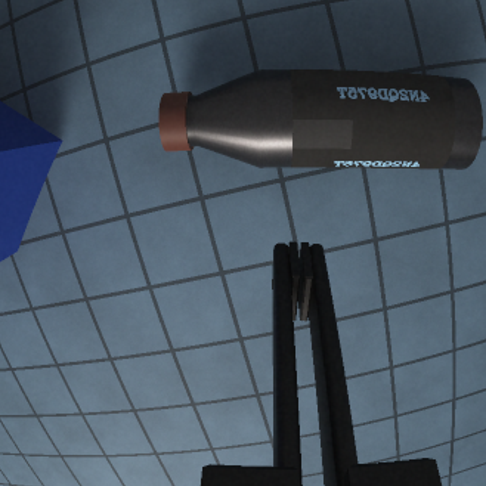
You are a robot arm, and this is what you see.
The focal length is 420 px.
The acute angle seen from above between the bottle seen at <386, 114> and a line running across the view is 2°.
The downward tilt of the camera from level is 72°.
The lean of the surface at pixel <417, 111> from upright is 79°.
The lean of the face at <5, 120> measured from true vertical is 0°.
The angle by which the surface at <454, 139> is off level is 18°.
